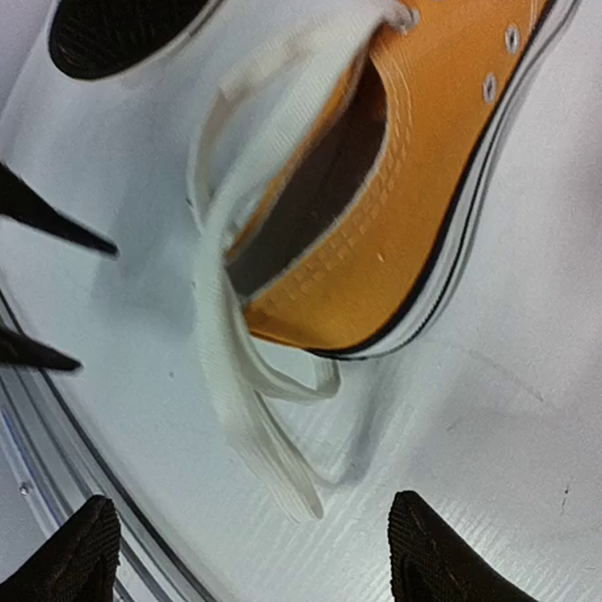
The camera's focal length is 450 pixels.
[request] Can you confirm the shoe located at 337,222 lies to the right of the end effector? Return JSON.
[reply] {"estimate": true}
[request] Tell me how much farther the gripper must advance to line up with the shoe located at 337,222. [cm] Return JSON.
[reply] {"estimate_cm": 4.2}
